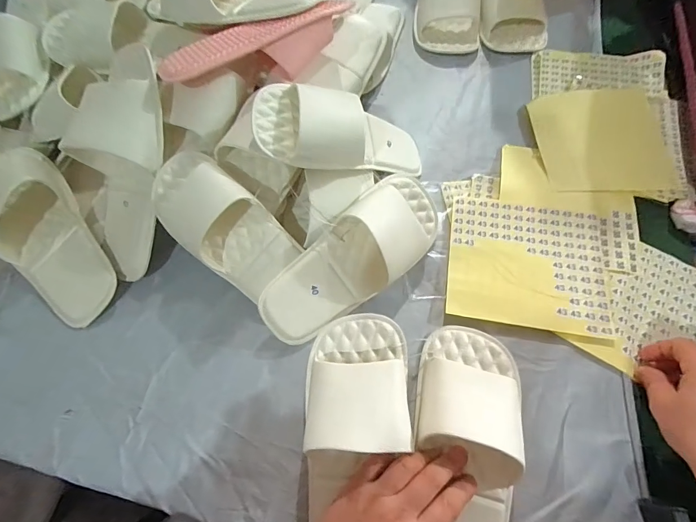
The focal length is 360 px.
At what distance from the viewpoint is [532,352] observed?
367 mm

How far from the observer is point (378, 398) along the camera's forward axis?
0.311 m

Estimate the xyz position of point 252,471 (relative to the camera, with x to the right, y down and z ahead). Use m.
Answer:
(-0.090, 0.200, 0.338)

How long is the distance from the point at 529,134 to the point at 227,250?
431mm

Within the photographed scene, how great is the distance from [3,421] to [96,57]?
499 millimetres

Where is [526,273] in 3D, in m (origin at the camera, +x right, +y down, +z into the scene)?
(0.202, 0.014, 0.402)

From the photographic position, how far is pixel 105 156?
0.404m

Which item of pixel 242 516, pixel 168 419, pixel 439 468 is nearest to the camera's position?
pixel 439 468

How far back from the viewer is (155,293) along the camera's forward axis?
421 mm

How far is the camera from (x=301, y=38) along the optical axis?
1.301 feet

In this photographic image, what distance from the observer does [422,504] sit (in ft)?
0.907

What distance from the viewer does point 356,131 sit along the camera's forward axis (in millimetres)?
360

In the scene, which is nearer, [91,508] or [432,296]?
[432,296]

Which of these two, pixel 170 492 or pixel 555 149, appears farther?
pixel 555 149

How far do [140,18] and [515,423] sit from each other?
0.695m

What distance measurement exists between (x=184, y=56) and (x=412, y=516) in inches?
19.65

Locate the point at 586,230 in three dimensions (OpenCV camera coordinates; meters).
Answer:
(0.282, -0.036, 0.420)

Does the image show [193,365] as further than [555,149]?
No

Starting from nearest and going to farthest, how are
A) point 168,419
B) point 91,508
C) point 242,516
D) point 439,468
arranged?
point 439,468 < point 242,516 < point 168,419 < point 91,508

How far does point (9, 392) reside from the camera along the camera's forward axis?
1.329 ft

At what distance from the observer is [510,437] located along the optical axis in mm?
307

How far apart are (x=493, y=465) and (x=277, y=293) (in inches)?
10.13

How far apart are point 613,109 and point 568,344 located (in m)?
0.344
